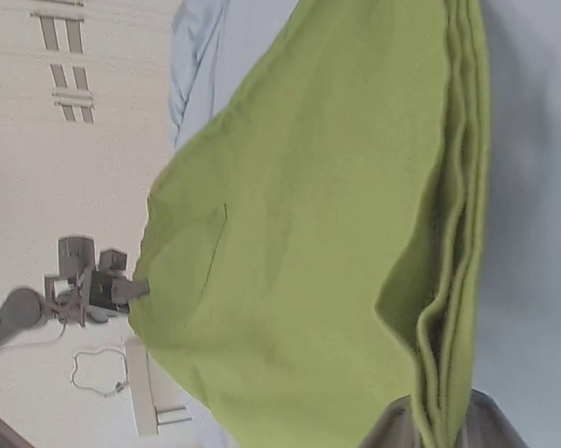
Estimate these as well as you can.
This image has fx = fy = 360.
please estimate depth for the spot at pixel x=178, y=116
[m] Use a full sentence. The z-distance from the camera to the spot at pixel x=178, y=116 is 1.265 meters.
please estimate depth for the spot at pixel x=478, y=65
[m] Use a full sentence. The z-distance from the camera to the spot at pixel x=478, y=65 is 0.092 meters.
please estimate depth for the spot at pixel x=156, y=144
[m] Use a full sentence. The z-distance from the camera to the spot at pixel x=156, y=144 is 2.793 meters.
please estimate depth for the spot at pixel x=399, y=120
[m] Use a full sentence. The z-distance from the camera to the spot at pixel x=399, y=120 is 0.132 meters.
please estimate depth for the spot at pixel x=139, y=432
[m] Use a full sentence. The z-distance from the camera to the spot at pixel x=139, y=432 is 3.153 meters.
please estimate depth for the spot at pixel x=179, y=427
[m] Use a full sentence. The z-distance from the camera to the spot at pixel x=179, y=427 is 3.391 meters.
